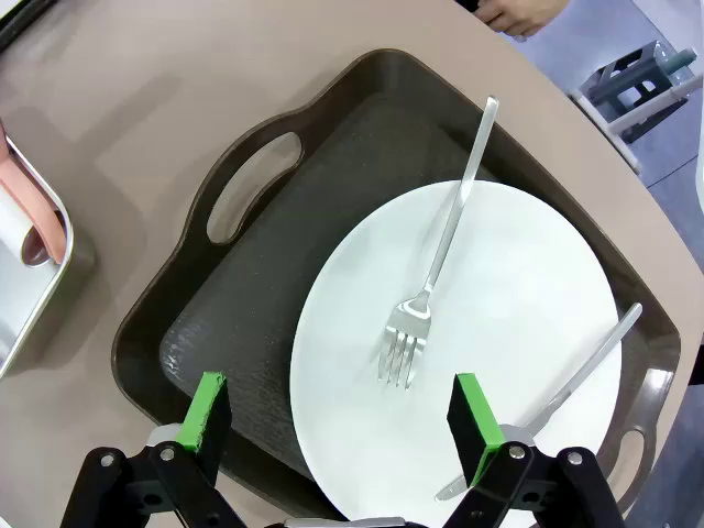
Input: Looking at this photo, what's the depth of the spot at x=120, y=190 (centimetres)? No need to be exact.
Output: 23 centimetres
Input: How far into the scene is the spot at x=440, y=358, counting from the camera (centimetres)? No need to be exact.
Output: 25 centimetres
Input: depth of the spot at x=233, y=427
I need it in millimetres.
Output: 224 millimetres
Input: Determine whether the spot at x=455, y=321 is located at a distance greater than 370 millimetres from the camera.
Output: no
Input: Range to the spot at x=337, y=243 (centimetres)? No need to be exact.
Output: 25 centimetres
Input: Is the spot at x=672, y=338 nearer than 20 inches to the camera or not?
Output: yes
